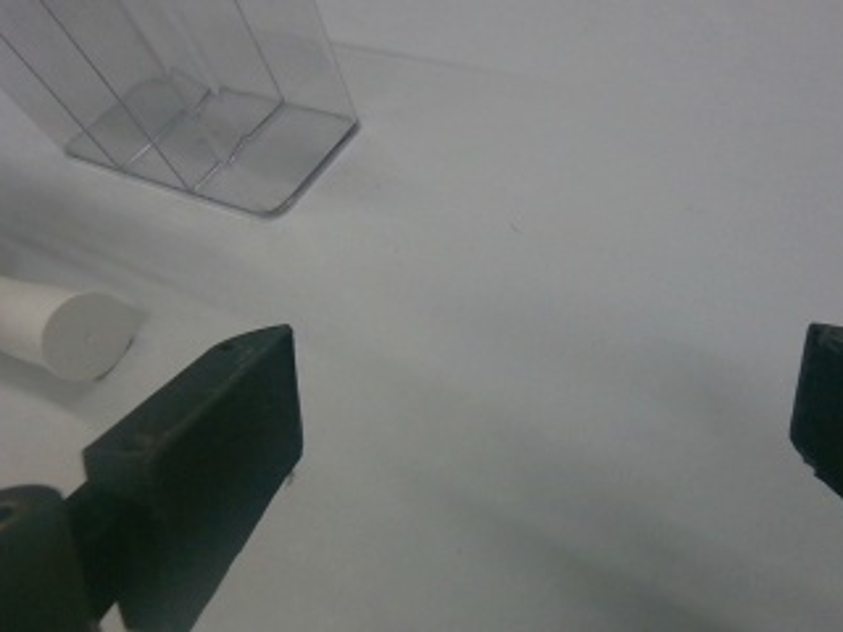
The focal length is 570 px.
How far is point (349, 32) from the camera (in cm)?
27.5
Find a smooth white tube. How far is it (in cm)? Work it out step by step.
Pixel: (59, 327)
Endpoints: (24, 359), (38, 285)
Size in the image = sqrt((38 - 24)**2 + (359 - 285)**2) = 75 px
Actual size ~ 2.2 cm
Depth = focal length * actual size / size in the image = 570 * 2.2 / 75 = 16.7 cm
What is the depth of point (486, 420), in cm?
15.2
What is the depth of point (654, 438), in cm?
14.3
